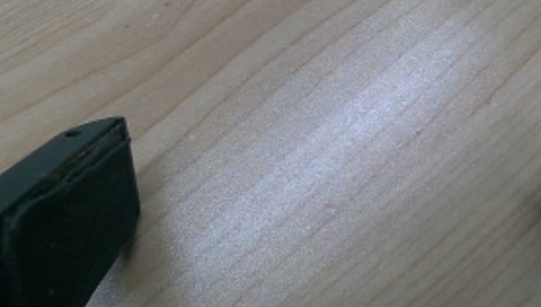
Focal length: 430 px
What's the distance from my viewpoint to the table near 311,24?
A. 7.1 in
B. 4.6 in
B.
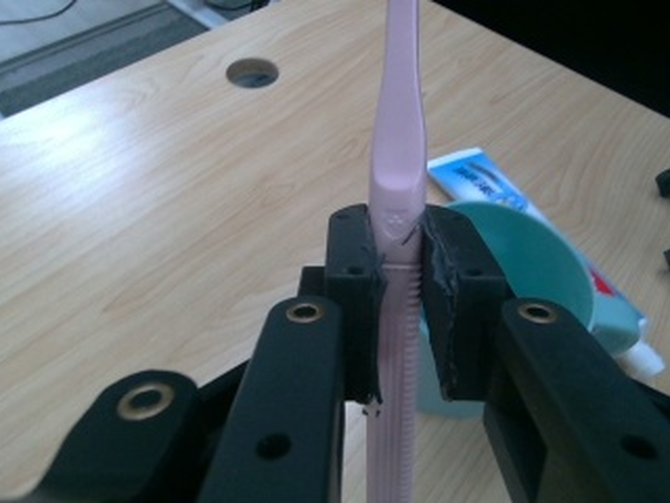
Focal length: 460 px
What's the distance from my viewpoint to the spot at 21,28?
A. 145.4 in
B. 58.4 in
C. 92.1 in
B.
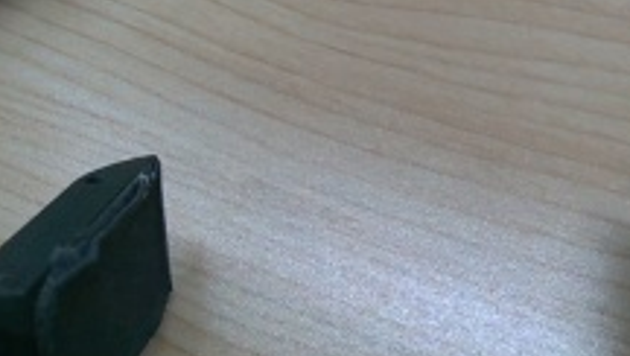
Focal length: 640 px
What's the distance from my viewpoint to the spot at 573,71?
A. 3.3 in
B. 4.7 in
B.
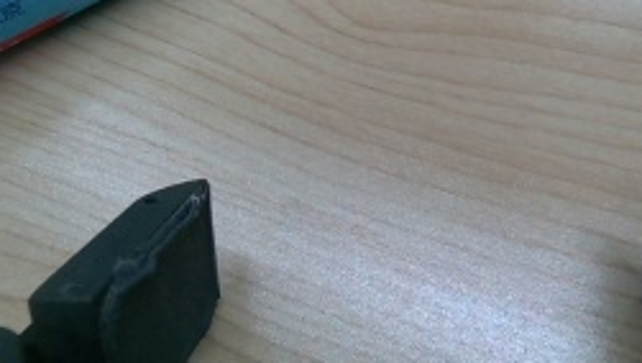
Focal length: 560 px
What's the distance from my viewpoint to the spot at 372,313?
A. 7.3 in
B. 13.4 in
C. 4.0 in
C.
